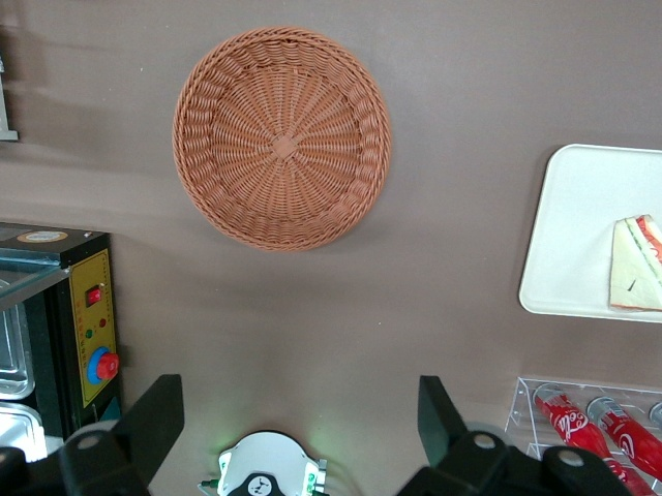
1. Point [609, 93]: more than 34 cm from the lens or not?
Yes
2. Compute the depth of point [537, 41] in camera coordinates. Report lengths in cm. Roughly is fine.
Approximately 54 cm
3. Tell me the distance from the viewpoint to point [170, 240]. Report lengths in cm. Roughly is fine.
Approximately 64 cm
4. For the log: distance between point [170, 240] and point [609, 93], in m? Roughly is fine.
Approximately 0.68 m
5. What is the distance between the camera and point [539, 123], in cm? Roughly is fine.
Approximately 57 cm
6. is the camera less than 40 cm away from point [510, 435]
No
